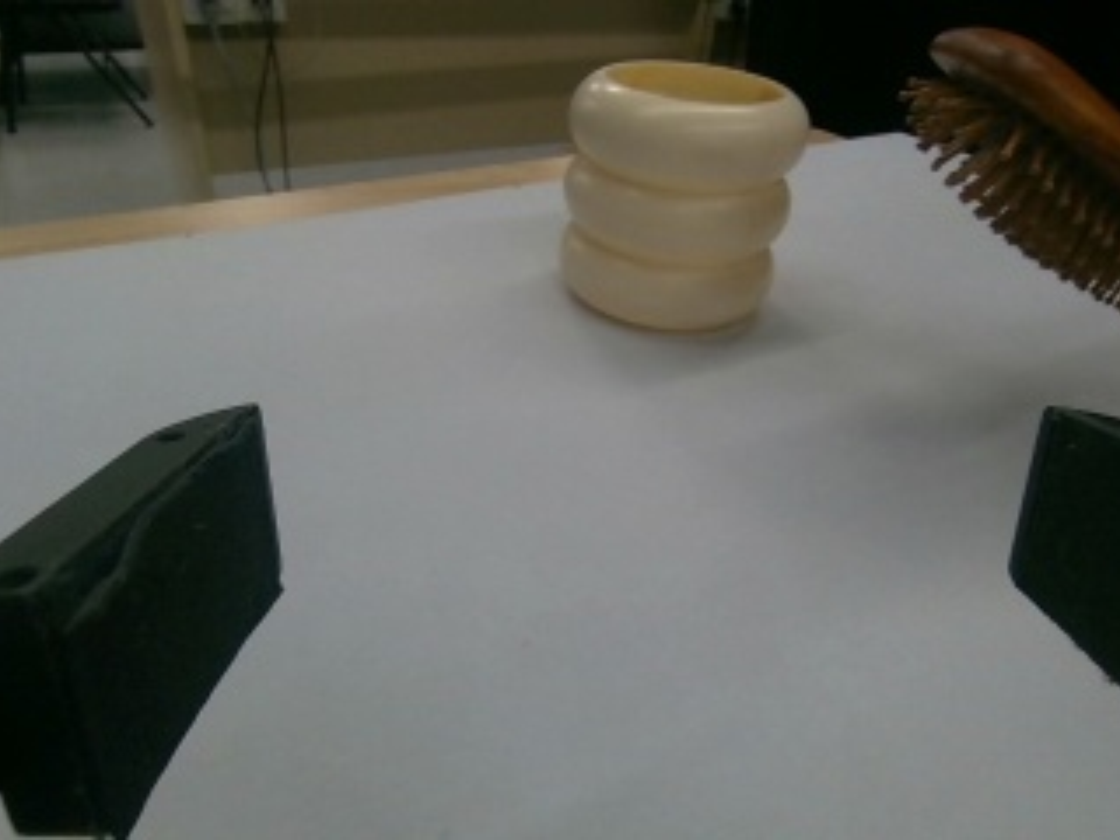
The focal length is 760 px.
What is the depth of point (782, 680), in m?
0.202
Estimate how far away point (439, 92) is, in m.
1.577
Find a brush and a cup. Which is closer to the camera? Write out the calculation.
Brush: pixel (1100, 166), depth ≈ 22.6 cm
Cup: pixel (680, 194), depth ≈ 31.1 cm
Compare the depths: 22.6 < 31.1
Closer: brush
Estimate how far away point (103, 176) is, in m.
2.353
